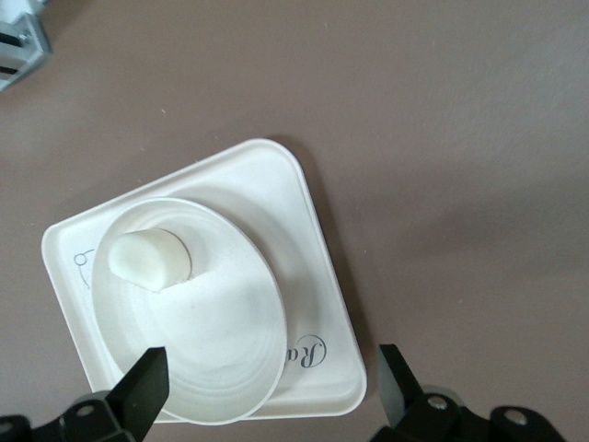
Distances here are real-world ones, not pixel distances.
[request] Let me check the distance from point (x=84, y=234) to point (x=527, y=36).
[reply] 402 millimeters
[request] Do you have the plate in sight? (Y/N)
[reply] Y
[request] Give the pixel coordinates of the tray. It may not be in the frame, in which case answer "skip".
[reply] (x=313, y=267)
